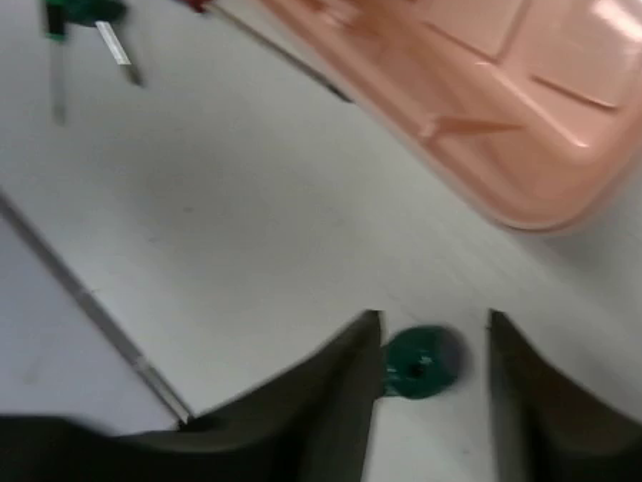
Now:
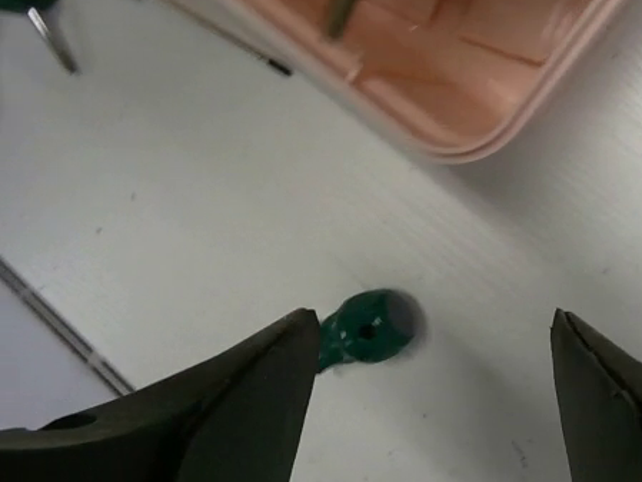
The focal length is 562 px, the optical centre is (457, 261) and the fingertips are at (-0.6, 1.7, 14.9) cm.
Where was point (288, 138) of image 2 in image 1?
[343, 164]
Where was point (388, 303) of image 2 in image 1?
[438, 342]
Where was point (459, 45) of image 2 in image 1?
[530, 85]
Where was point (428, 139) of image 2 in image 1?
[502, 208]
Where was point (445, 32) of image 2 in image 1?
[515, 70]
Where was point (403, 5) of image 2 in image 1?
[471, 38]
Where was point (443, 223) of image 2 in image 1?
[498, 263]
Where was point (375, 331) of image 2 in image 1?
[422, 370]
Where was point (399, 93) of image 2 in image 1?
[473, 152]
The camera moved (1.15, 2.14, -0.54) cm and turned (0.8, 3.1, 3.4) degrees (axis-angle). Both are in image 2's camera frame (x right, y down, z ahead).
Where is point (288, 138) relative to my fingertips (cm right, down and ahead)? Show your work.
In image 1: (343, 164)
Lens distortion: small
Corrected for the turn = (343, 164) rotated by (-0.8, -3.1, -3.4) degrees = (306, 179)
Parallax in y = 179 - 138 = 41 px
Pixels from centre = 179 - 261 = -82 px
Depth = (focal length · move down - pixels from centre · move ahead) / parallax = (562 · 2.14 - (-82) · (-0.54)) / 41 = (1202.68 - 44.28) / 41 = 1158.4 / 41 = 28.3 cm
Right of the camera = (x - centre x) · depth / focal length = (288 - 457) · 28.3 / 562 = -8.5 cm
Down from the camera = (y - centre y) · depth / focal length = (138 - 261) · 28.3 / 562 = -6.2 cm
From the fingertips = (right, down, depth) - fingertips = (-8.5, -6.2, 28.3) - (-0.6, 1.7, 14.9) = (-7.9, -7.9, 13.4) cm
Is that point where the fingertips would close? no
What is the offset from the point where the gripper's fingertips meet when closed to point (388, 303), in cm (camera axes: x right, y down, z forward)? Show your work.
In image 1: (438, 342)
Lens distortion: small
Corrected for the turn = (438, 342) rotated by (-0.8, -3.1, -3.4) degrees = (413, 352)
Parallax in y = 352 - 303 = 49 px
Pixels from centre = 352 - 261 = 91 px
Depth = (focal length · move down - pixels from centre · move ahead) / parallax = (562 · 2.14 - 91 · (-0.54)) / 49 = (1202.68 - (-49.14)) / 49 = 1251.82 / 49 = 25.5 cm
Right of the camera = (x - centre x) · depth / focal length = (388 - 457) · 25.5 / 562 = -3.1 cm
Down from the camera = (y - centre y) · depth / focal length = (303 - 261) · 25.5 / 562 = 1.9 cm
From the fingertips = (right, down, depth) - fingertips = (-3.1, 1.9, 25.5) - (-0.6, 1.7, 14.9) = (-2.5, 0.2, 10.6) cm
Is that point where the fingertips would close? no
